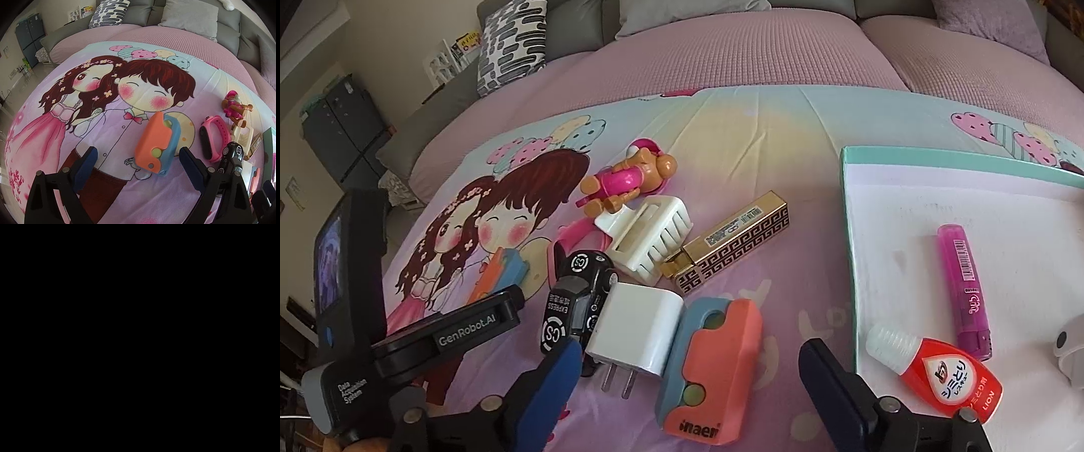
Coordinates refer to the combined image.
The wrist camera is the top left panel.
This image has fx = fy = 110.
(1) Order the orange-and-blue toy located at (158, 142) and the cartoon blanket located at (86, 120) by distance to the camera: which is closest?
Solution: the orange-and-blue toy
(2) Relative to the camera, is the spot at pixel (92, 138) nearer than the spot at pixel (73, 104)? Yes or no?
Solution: yes
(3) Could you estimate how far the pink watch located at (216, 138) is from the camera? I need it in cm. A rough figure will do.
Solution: 12 cm
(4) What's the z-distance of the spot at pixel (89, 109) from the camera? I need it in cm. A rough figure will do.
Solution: 15 cm
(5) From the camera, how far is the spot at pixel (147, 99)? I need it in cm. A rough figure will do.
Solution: 16 cm
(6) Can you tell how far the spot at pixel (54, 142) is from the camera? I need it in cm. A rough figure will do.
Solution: 12 cm
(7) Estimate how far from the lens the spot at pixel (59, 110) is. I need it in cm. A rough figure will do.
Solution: 15 cm
